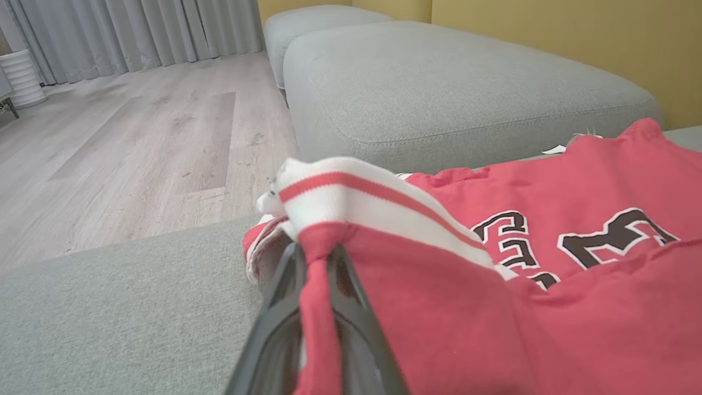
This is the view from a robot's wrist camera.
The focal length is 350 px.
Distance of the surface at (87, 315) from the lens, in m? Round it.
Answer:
0.21 m.
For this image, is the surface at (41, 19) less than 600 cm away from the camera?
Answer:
Yes.
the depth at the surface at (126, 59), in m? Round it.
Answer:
3.01 m.
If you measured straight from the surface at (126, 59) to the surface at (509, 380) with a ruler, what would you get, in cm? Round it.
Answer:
379 cm.
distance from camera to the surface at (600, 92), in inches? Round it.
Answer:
24 in.
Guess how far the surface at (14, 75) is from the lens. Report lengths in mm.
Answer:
2194 mm.
